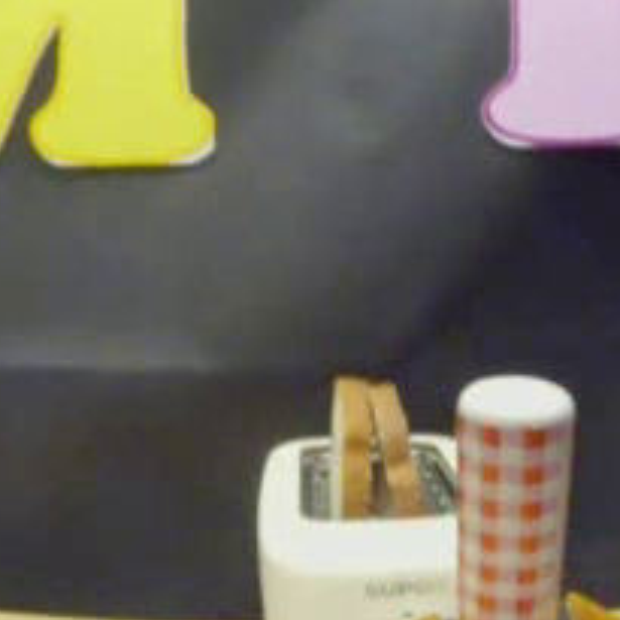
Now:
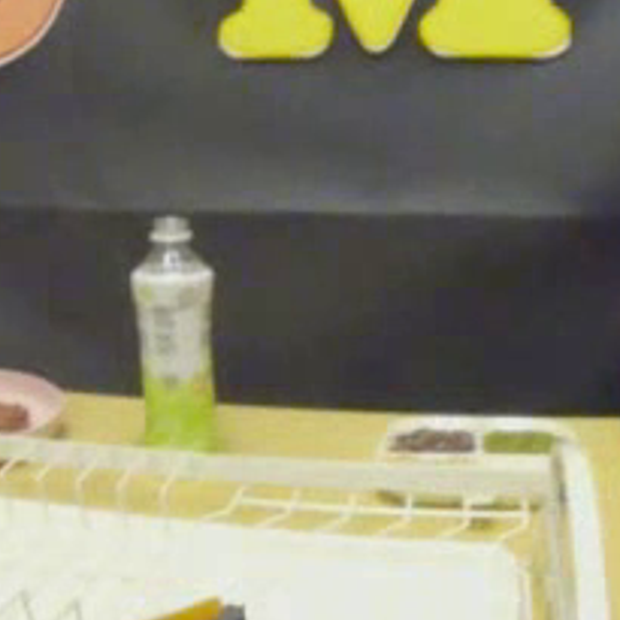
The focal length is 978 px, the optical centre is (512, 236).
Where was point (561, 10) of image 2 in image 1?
[202, 102]
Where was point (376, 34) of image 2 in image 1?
out of view
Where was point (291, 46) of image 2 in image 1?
out of view
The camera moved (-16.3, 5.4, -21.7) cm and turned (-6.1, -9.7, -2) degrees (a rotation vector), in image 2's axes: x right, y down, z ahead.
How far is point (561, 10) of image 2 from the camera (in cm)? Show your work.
In image 1: (202, 102)
Lens distortion: too large to triangulate
Estimated depth ≈ 95.8 cm
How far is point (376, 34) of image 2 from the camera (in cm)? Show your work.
In image 1: out of view, so can't triangulate
Estimated depth ≈ 94.6 cm
